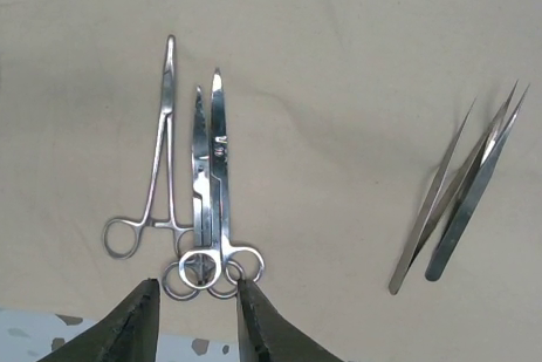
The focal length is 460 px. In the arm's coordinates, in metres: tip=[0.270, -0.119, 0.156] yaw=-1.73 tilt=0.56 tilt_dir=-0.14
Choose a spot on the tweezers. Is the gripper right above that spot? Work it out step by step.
Tweezers: at (465, 191)
Where the gripper would land: (210, 186)
Gap right in the picture ≈ 0.159 m
Gap up in the picture ≈ -0.002 m
Picture right, in the arm's axes = (cos(yaw), sin(yaw)) = (cos(-1.73), sin(-1.73)) = (-0.159, -0.987)
Picture up, in the arm's axes = (-sin(yaw), cos(yaw)) = (0.987, -0.159)
Move = gap right × picture right + gap up × picture up = 0.159 × (-0.159, -0.987) + (-0.002) × (0.987, -0.159) = (-0.027, -0.157) m
Goal = tip + move = (0.270, -0.119) + (-0.027, -0.157) = (0.243, -0.276) m
Distance to move = √((-0.027)² + (-0.157)²) = 0.159 m
Lined up (within 0.02 m)? 0.159 ≥ 0.02, so no
